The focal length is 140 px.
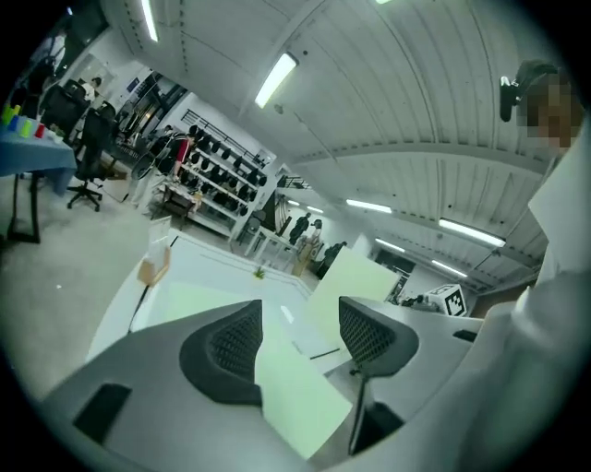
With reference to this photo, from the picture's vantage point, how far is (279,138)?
10.671 ft

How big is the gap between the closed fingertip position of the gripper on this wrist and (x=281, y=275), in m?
0.735

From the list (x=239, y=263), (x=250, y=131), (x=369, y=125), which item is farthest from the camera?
(x=250, y=131)

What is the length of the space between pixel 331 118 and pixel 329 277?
2459 millimetres

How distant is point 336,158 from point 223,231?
2989 mm

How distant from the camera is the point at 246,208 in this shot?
3.092 metres

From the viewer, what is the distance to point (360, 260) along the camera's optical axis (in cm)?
48.2

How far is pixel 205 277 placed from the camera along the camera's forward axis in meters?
0.384

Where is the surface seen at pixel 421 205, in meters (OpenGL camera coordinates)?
(2.593, 0.563, -2.320)

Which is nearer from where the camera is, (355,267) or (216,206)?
(355,267)

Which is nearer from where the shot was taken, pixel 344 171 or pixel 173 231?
pixel 173 231

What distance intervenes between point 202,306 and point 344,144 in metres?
2.911

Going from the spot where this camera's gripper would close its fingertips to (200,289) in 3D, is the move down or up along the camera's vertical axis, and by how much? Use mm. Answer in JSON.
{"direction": "down", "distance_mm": 107}

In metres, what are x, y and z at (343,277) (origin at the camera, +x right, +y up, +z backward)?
(0.177, -0.172, -0.502)

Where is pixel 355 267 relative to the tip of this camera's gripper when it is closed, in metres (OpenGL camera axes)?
(0.208, -0.080, -0.374)

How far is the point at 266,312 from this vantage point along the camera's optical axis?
1.354 feet

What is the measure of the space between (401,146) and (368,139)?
0.539 meters

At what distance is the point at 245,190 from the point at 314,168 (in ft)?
6.770

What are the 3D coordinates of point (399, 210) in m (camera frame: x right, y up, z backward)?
(2.604, 0.546, -3.082)

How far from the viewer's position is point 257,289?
1.697 ft

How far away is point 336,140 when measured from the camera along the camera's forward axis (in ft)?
7.522

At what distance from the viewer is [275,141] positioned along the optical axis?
135.95 inches

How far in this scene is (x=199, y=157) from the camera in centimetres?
224.6

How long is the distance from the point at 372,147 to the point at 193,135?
10.728 feet

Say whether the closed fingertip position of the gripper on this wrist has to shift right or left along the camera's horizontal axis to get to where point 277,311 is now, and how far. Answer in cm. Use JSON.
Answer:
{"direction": "left", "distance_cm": 7.9}

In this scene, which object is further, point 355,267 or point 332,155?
point 332,155

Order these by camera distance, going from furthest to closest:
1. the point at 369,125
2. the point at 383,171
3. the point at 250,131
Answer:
the point at 250,131, the point at 383,171, the point at 369,125
